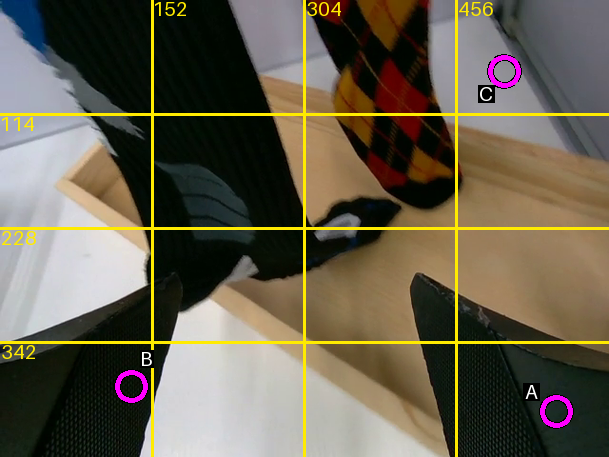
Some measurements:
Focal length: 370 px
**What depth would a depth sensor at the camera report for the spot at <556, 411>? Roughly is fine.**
around 7 cm

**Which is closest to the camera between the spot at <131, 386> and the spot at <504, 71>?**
the spot at <131, 386>

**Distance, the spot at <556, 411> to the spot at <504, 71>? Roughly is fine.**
around 43 cm

